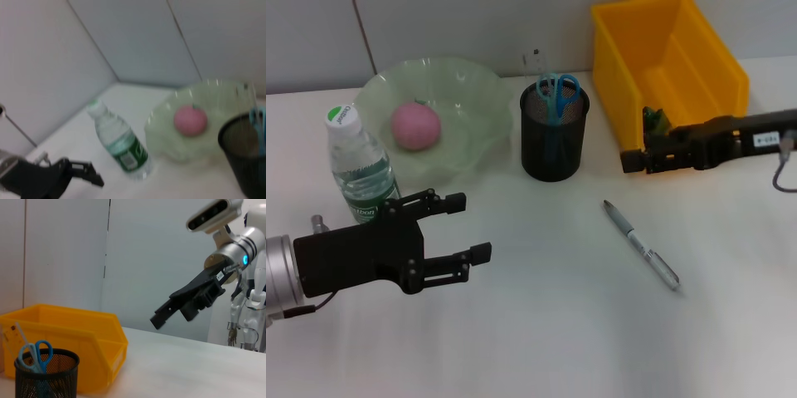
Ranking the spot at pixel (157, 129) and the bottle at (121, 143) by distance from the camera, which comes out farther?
the spot at pixel (157, 129)
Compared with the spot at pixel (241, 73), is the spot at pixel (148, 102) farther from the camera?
yep
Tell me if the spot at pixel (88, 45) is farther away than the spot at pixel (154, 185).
yep
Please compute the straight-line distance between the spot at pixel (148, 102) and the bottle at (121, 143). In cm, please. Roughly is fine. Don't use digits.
twenty-eight centimetres
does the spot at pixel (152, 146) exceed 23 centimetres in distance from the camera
yep
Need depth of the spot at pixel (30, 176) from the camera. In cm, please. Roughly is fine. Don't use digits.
thirty-eight centimetres
